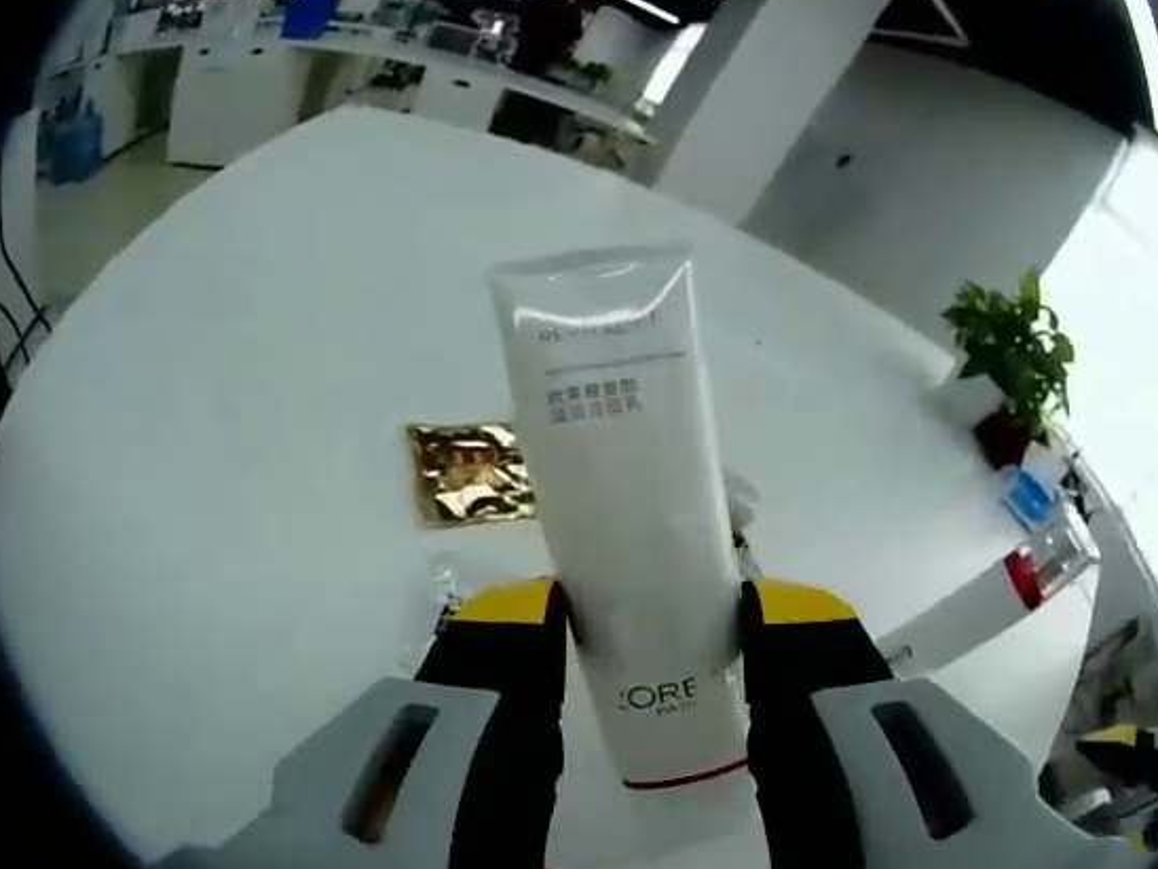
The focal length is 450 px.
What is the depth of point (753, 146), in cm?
236.5
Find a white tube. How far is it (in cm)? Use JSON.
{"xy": [599, 324], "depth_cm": 9.1}
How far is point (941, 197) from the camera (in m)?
2.021
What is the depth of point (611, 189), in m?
0.784
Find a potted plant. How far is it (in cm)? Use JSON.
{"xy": [1011, 337], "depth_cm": 68.1}
